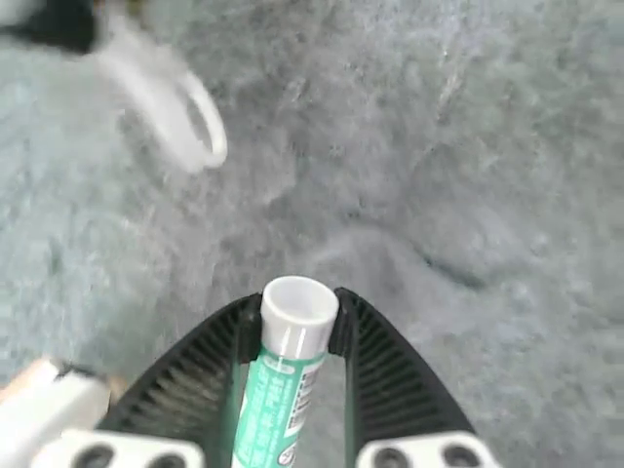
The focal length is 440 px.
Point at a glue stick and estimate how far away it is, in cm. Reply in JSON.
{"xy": [299, 306], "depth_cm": 12.3}
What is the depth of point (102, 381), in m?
0.247
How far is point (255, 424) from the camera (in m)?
0.127
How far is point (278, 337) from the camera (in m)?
0.118
